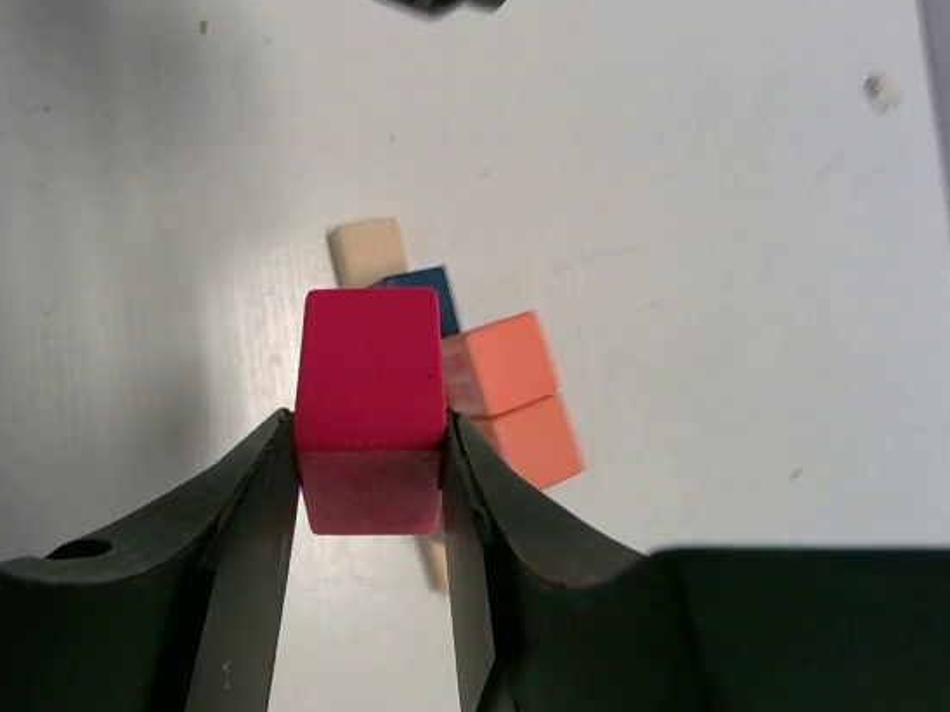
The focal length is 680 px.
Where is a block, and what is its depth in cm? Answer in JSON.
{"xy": [370, 378], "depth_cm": 13.6}
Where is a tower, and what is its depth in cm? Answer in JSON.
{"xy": [501, 378], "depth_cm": 23.5}
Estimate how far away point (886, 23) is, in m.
0.46
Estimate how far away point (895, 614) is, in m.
0.03
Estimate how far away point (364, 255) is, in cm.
31.7
